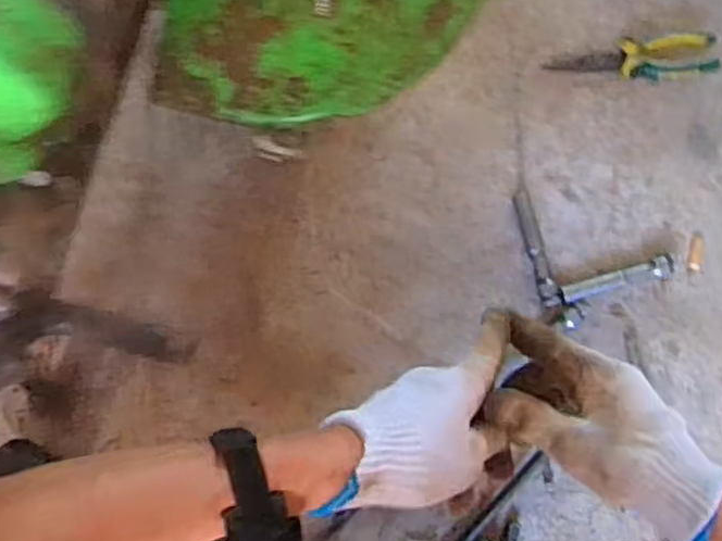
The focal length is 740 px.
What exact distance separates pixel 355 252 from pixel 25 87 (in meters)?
0.575

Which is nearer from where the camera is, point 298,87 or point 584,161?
point 298,87

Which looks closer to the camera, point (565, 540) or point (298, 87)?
point (298, 87)

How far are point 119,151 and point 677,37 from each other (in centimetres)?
69.3

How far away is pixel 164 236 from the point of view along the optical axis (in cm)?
84.7

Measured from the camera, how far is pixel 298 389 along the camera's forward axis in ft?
2.615

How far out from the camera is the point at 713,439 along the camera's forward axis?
2.790 ft

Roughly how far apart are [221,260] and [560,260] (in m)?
0.399

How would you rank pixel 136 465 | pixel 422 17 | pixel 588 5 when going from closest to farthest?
1. pixel 136 465
2. pixel 422 17
3. pixel 588 5

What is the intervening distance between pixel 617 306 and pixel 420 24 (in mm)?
511

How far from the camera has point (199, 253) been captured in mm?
853

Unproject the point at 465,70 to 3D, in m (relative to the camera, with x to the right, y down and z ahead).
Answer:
(0.127, -0.243, 0.918)

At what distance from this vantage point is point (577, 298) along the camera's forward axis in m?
0.867

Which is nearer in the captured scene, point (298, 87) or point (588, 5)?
point (298, 87)

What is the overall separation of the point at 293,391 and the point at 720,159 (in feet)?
1.995

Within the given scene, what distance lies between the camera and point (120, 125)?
2.708ft

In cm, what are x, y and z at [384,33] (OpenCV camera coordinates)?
(1.5, -15.6, 49.6)

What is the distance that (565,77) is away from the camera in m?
0.962

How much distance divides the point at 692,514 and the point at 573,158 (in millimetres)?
562

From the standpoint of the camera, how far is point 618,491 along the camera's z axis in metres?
0.464

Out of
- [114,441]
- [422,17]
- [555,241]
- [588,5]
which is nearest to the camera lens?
[422,17]

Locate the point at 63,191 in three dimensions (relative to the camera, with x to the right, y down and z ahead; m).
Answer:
(-0.192, -0.051, 0.470)

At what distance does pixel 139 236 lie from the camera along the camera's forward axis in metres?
0.842
